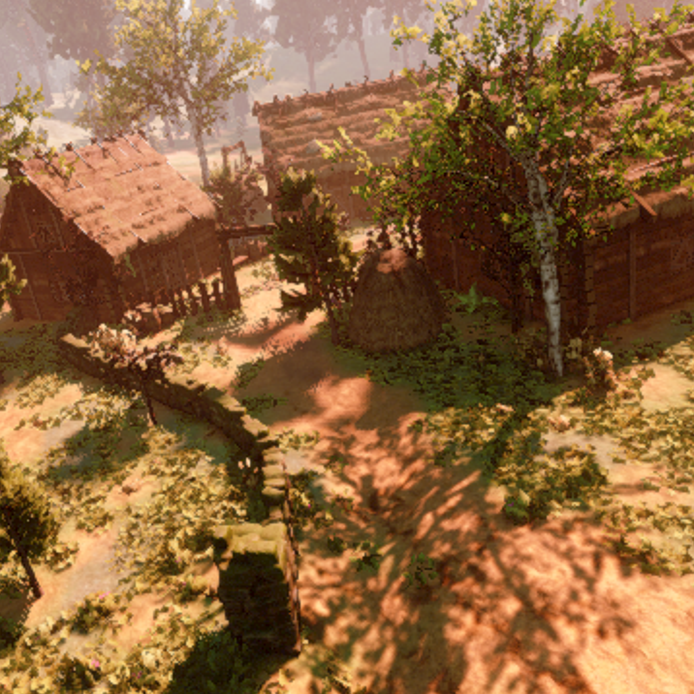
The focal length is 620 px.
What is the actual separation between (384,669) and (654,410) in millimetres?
9187

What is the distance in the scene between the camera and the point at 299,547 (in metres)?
13.3

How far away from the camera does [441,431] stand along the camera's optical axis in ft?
54.3

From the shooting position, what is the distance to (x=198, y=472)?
642 inches

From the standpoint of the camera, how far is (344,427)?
17.9m

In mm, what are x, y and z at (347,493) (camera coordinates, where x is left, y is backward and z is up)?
(99, -15206, -3417)

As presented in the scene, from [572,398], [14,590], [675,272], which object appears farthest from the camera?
[675,272]

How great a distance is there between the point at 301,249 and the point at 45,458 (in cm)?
1036

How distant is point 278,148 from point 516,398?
2710 centimetres

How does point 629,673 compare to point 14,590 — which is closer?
point 629,673

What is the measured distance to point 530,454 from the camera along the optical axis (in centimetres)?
1528

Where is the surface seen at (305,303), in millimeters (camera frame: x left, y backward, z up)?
(1480, -20258, 1486)

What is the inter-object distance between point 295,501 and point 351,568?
2.27 meters

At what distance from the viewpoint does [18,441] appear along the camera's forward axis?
740 inches

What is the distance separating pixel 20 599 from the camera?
41.7ft

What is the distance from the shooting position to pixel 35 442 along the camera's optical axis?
1842 centimetres

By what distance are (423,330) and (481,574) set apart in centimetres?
1016

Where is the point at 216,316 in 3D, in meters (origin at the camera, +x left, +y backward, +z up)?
(5.80, -26.38, 1.36)

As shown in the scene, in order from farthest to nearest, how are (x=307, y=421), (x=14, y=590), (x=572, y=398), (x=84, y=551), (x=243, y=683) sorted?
(x=307, y=421)
(x=572, y=398)
(x=84, y=551)
(x=14, y=590)
(x=243, y=683)

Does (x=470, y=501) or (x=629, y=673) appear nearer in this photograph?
(x=629, y=673)

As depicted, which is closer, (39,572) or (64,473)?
(39,572)

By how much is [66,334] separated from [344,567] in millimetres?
16419

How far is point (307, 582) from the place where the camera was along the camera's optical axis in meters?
12.4
